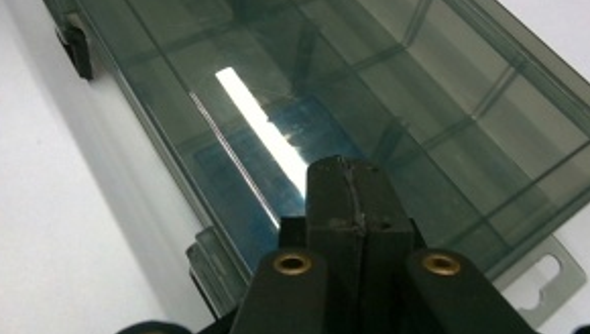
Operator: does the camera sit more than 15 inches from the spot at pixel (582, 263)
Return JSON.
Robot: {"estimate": false}
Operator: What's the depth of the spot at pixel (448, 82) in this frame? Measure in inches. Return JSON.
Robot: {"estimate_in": 7.9}
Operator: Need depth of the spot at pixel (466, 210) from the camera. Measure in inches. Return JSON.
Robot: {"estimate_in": 4.9}
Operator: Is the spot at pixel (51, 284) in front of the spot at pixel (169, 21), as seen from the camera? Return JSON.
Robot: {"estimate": true}
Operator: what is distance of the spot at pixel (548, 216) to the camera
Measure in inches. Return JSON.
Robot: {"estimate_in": 5.1}
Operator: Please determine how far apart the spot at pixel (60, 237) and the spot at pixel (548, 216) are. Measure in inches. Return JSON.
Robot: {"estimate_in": 6.1}
